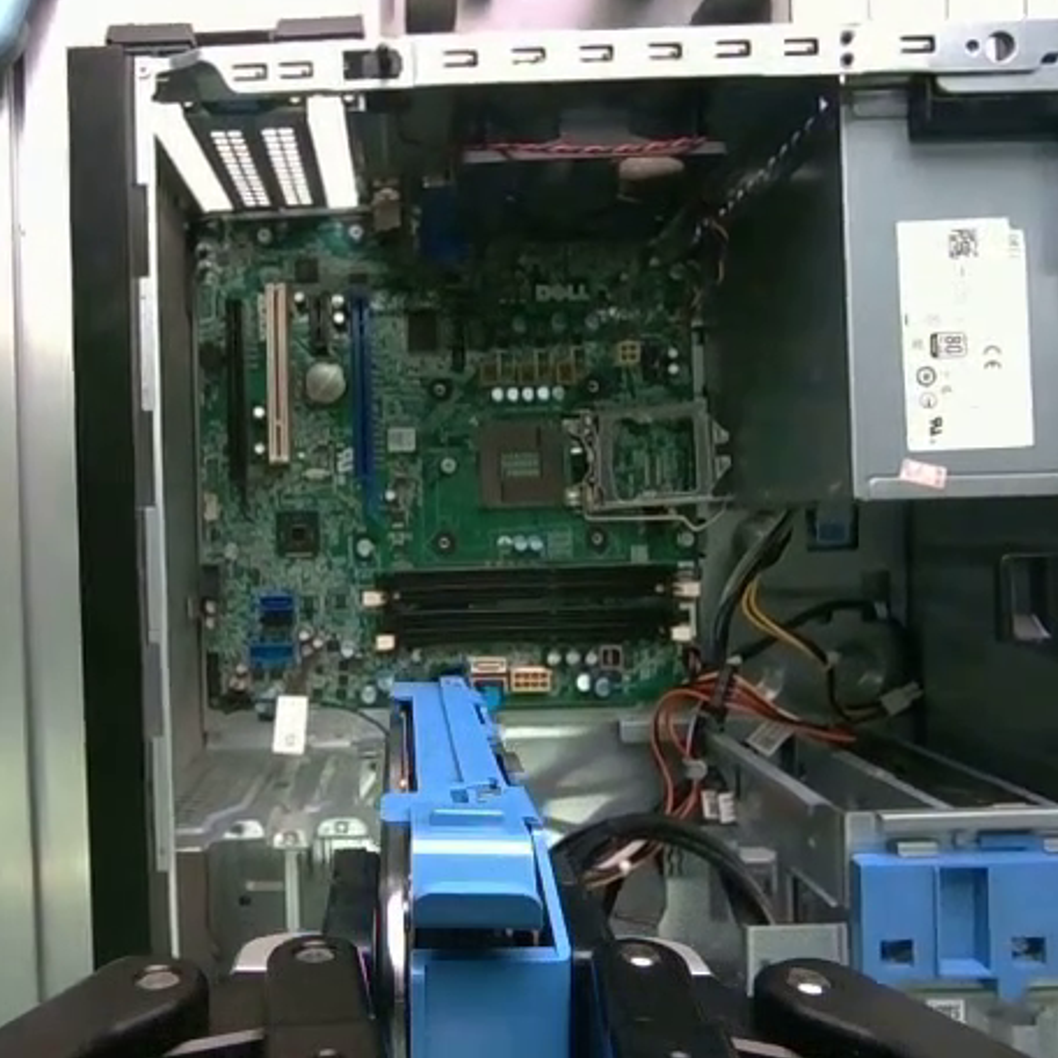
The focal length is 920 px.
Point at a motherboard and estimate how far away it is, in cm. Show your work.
Location: (458, 451)
Edge pixels: (201, 465), (714, 462)
Apparent span = sqrt((714 - 201)**2 + (465 - 462)**2) = 513 px
True span ~ 24.5 cm
Distance = focal length * true span / apparent span = 920 * 24.5 / 513 = 43.9 cm
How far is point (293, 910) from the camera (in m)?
0.317
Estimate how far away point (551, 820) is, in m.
0.463
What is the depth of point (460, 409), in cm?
45.1
